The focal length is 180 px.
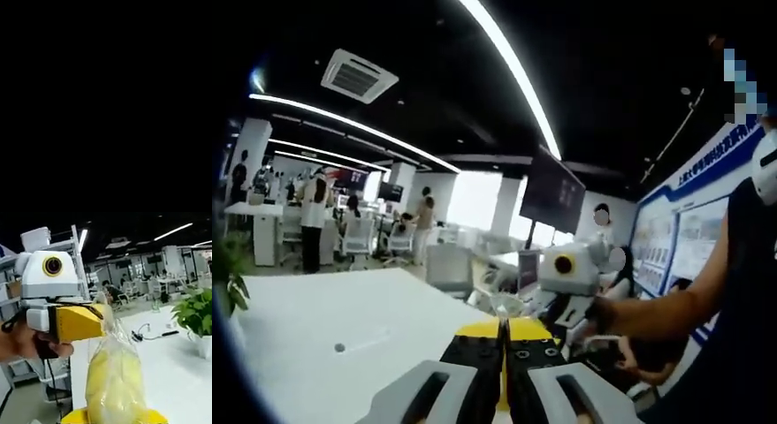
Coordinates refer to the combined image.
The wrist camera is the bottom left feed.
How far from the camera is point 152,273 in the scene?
5756 mm

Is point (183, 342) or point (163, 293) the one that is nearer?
point (183, 342)

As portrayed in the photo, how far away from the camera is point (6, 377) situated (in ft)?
7.248

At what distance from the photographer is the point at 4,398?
1952 mm

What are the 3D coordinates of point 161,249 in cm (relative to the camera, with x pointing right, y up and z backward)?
(191.0, 241.3, -563.6)

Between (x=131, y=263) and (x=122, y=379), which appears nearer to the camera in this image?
(x=122, y=379)

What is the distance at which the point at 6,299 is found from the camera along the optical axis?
2.105m

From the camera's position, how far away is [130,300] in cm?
589.6

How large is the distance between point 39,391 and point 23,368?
0.502 metres

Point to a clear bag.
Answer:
(114, 390)

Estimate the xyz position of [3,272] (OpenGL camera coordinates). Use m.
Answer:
(-1.952, 0.877, -2.907)

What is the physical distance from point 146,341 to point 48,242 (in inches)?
80.60

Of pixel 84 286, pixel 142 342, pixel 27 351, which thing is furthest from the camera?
pixel 84 286

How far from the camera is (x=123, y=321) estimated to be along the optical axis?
1749 mm

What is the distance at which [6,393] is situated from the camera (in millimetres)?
2034

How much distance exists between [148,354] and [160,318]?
26.19 inches

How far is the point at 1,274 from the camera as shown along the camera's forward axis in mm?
2795

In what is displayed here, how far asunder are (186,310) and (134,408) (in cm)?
71.0
